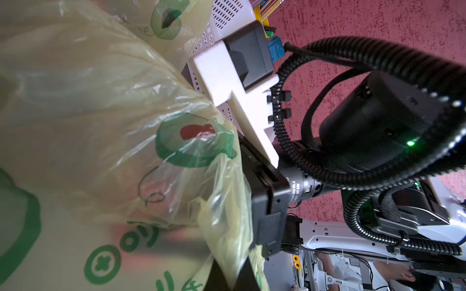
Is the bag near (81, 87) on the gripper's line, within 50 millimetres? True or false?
false

